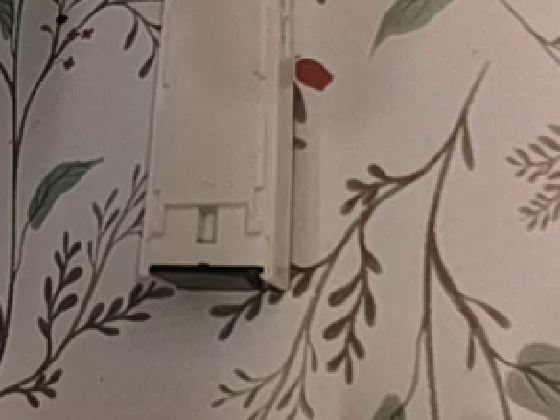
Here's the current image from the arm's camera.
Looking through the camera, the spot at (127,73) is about 17.5 cm away.
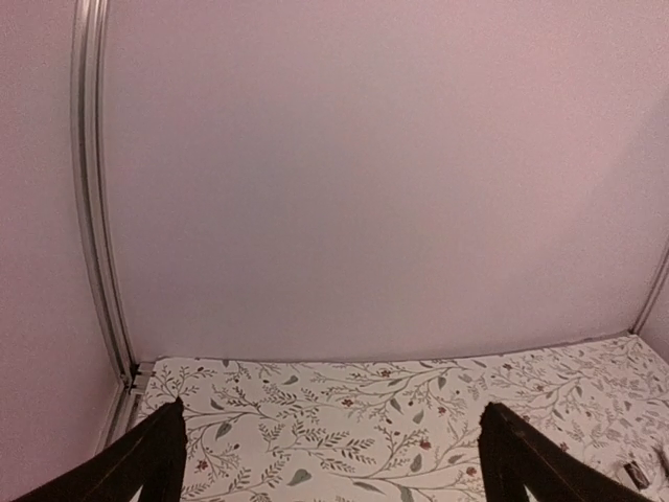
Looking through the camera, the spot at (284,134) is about 41.0 cm away.
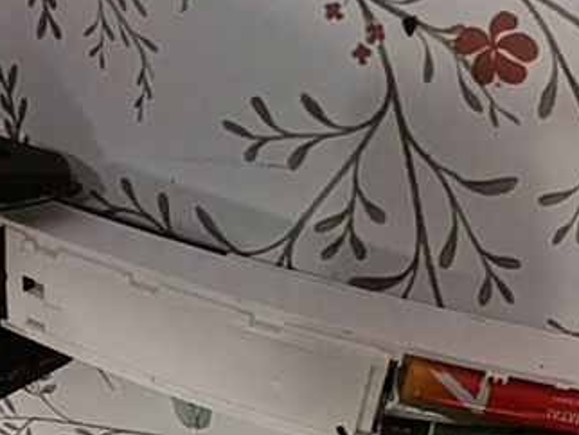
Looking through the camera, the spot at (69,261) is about 12.7 cm away.
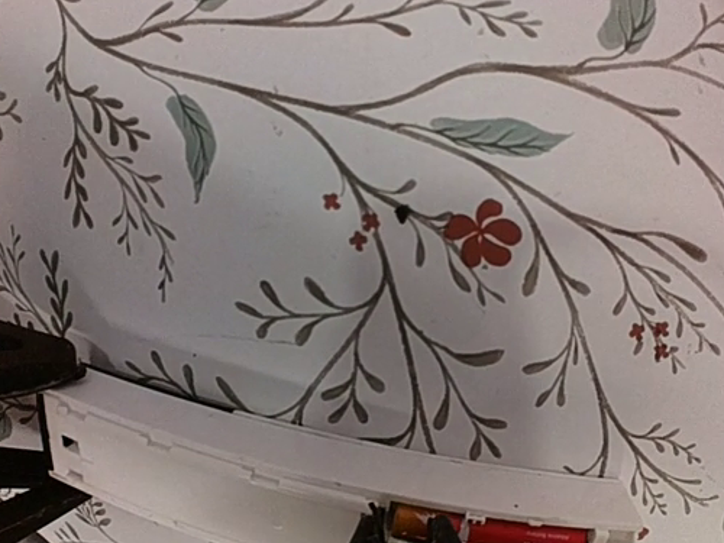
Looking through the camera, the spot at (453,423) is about 11.2 cm away.
